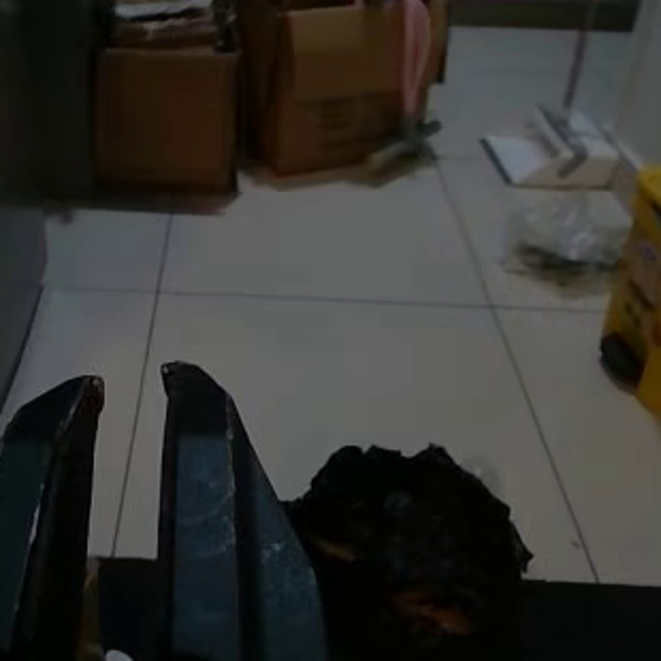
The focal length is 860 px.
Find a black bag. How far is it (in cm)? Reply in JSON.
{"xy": [406, 529], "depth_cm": 96.5}
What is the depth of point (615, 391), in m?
1.297
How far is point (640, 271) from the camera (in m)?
1.252
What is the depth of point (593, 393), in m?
1.291
